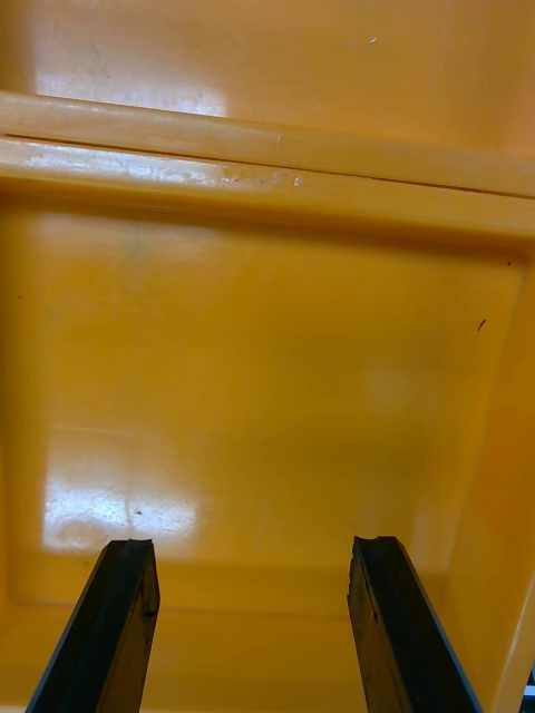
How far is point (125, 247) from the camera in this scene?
240 mm

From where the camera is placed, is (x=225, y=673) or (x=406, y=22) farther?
(x=225, y=673)

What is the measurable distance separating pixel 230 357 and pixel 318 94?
0.149 m

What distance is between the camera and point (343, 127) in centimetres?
23.0

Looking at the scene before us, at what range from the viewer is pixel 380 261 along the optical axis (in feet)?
0.811

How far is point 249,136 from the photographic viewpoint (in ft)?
0.558

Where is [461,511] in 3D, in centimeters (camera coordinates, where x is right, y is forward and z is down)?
(13.8, 29.2, 11.2)

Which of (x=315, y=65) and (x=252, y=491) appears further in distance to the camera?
(x=252, y=491)

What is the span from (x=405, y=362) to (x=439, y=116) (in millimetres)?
136

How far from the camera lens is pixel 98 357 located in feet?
0.837

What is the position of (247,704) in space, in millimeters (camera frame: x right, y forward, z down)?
(-5, 260, 216)

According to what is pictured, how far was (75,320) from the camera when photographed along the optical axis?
9.81 inches

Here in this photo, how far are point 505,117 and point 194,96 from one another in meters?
0.165

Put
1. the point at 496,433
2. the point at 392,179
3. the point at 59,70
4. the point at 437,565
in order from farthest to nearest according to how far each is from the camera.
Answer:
the point at 437,565 > the point at 496,433 > the point at 59,70 > the point at 392,179

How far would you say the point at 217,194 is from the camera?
176 mm

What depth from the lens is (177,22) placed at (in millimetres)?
215

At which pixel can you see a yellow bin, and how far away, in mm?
(278, 367), 261 mm

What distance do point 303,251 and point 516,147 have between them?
0.128 meters
